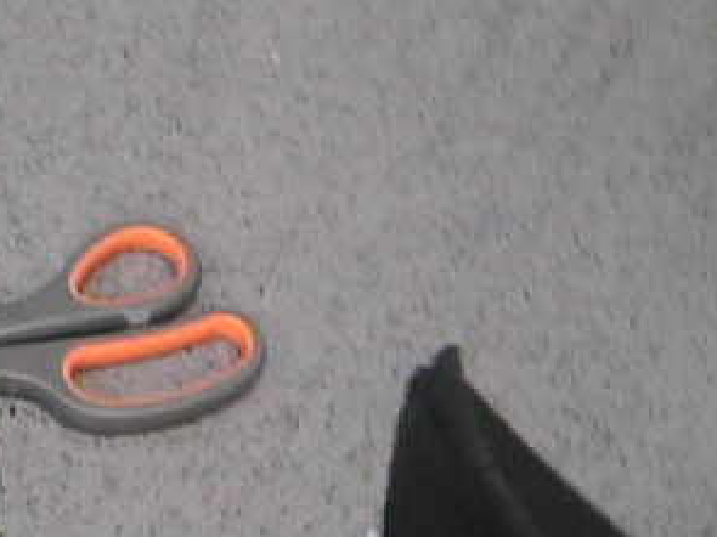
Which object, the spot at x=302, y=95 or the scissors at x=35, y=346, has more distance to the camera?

The spot at x=302, y=95, by depth.

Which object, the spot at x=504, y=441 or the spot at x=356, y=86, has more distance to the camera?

The spot at x=356, y=86, by depth.

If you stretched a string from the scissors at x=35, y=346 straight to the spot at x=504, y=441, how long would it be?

Roughly 29.5 cm.

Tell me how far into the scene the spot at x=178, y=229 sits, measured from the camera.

It's about 43.3 cm away.

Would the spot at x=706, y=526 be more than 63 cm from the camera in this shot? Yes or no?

No

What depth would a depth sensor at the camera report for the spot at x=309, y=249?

Close to 44.4 cm.

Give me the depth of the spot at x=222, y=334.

40.2 cm.

